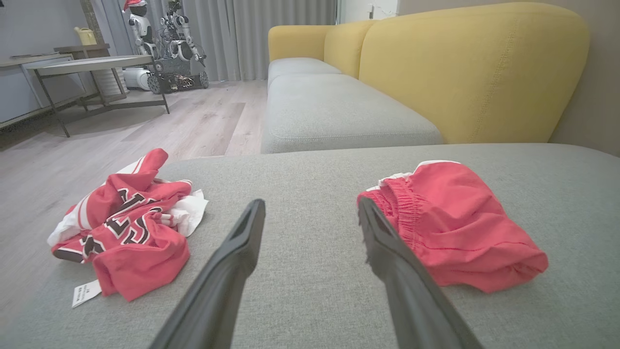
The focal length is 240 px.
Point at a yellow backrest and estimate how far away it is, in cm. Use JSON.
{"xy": [478, 64], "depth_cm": 64.2}
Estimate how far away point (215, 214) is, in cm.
32.2
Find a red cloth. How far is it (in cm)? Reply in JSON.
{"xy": [136, 251], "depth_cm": 21.8}
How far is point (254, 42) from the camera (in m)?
3.36
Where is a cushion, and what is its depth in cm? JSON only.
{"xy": [328, 113], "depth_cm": 77.3}
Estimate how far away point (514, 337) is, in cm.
19.5
